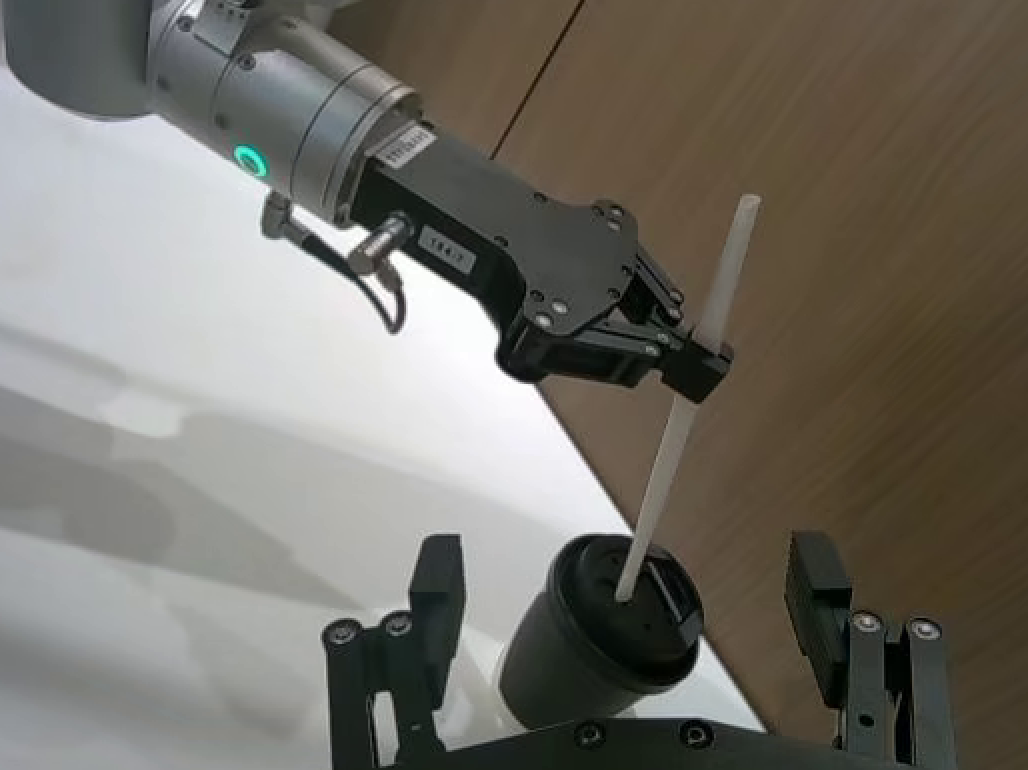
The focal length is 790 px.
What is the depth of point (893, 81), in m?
0.475
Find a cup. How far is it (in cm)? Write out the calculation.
Location: (595, 643)
Endpoints: (526, 613), (689, 672)
Apparent size = sqrt((689 - 526)**2 + (672 - 613)**2) = 173 px
Physical size ~ 8.7 cm
Depth = focal length * physical size / apparent size = 790 * 8.7 / 173 = 39.7 cm
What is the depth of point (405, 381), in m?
0.592
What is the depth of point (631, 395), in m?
0.617
